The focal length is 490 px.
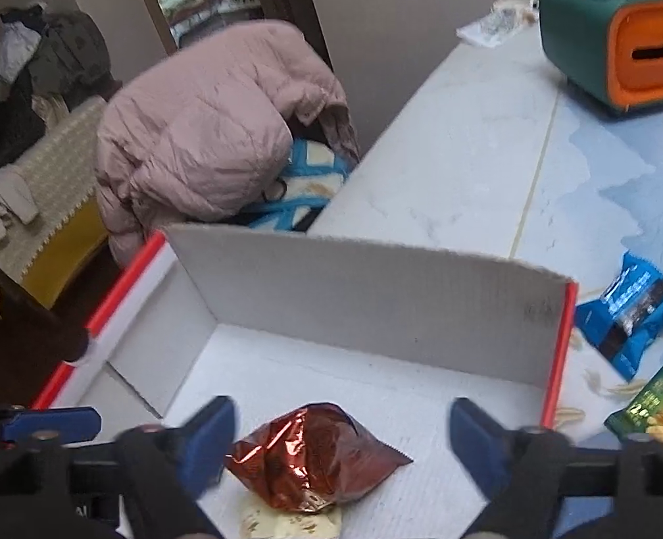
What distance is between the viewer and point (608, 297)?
291 millimetres

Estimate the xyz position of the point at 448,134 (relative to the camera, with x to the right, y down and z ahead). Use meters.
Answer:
(0.130, -0.151, 0.521)

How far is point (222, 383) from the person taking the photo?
0.36m

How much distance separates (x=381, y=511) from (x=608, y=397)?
0.16 meters

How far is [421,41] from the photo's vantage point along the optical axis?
1.06 m

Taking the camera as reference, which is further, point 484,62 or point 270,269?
point 484,62

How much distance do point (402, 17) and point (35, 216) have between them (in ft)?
4.20

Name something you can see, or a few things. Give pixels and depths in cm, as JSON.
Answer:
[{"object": "copper foil snack bag", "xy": [315, 455], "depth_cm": 24.0}, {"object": "blue packet", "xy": [634, 310], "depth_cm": 27.9}, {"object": "green-orange organiser", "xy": [627, 38], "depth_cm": 39.7}, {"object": "pale flat packet", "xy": [295, 524], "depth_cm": 24.5}]

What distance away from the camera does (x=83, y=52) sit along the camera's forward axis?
1.51m

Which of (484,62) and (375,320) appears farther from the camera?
(484,62)

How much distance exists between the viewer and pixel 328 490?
0.776 feet

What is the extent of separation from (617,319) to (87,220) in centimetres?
172.8

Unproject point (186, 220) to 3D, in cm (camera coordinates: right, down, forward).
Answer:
(-29.6, -10.1, 97.0)

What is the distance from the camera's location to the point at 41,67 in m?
1.46

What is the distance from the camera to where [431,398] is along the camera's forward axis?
312 millimetres

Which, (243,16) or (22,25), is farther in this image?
(243,16)

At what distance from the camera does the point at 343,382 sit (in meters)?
0.34

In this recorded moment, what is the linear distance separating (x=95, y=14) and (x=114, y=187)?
1108 millimetres
